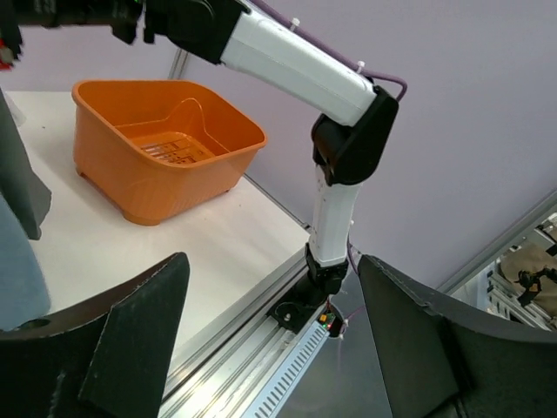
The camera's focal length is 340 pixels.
Does the basket measure wider than 20 in across? True or false?

false

